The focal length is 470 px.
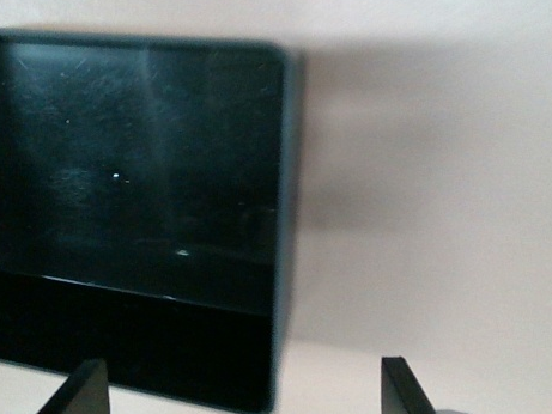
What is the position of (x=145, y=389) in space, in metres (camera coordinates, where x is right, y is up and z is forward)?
(-0.091, -0.128, 0.325)

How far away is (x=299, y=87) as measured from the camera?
0.33 meters

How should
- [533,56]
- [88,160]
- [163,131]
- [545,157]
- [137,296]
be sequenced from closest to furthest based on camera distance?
[533,56] → [545,157] → [163,131] → [88,160] → [137,296]

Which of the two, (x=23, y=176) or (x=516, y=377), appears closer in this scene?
(x=516, y=377)

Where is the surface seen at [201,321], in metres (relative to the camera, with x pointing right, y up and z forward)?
(-0.063, -0.096, 0.392)

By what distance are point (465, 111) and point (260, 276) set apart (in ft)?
0.66

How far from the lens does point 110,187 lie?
1.272 ft

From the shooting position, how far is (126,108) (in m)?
0.36

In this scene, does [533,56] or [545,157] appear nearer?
[533,56]

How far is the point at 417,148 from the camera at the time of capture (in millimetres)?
325

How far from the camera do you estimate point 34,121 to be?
1.248 feet

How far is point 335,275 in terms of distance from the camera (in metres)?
0.38

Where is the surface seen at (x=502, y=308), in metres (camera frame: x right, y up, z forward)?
(0.174, -0.078, 0.356)

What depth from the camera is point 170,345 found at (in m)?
0.36

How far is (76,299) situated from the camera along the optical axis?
41.2cm

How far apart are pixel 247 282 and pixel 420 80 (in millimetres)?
209

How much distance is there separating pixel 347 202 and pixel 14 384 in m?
0.45

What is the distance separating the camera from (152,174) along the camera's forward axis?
1.224ft

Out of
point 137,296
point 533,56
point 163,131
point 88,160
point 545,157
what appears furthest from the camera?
point 137,296

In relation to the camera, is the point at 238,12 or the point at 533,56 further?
the point at 238,12

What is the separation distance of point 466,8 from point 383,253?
0.18 meters

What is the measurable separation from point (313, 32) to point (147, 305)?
0.27 meters

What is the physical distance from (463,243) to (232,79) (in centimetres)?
20.8
